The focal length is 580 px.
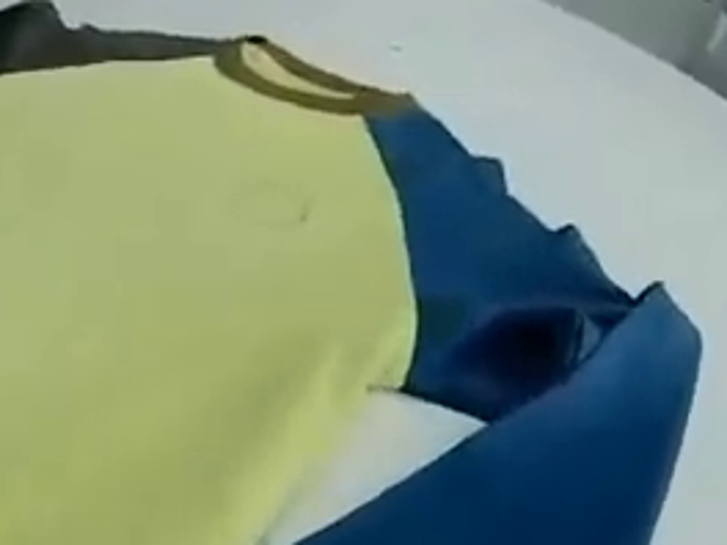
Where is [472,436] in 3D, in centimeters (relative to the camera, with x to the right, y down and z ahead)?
(3.5, 5.0, 17.5)

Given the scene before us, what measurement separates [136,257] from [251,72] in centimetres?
18.7

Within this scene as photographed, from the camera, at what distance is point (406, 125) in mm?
326

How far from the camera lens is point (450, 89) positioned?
1.340 feet

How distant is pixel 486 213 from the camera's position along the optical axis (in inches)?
10.70

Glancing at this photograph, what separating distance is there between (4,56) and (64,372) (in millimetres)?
293

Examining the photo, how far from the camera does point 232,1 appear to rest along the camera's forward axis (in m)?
0.501

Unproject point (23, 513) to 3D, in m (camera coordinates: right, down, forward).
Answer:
(-0.089, 0.061, 0.124)

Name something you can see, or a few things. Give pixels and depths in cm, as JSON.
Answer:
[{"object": "collar", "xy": [290, 72], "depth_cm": 35.5}, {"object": "garment", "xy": [1, 370], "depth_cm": 15.6}, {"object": "blue sleeve", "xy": [469, 535], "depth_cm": 14.7}]

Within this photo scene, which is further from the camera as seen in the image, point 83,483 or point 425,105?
point 425,105

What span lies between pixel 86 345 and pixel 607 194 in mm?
305

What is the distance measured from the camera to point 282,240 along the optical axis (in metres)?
0.228

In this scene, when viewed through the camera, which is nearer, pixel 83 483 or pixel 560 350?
pixel 83 483

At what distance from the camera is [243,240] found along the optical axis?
22.4 centimetres

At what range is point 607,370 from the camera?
0.188m

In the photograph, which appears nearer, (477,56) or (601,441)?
(601,441)

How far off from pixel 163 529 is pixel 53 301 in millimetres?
96

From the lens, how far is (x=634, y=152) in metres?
0.419
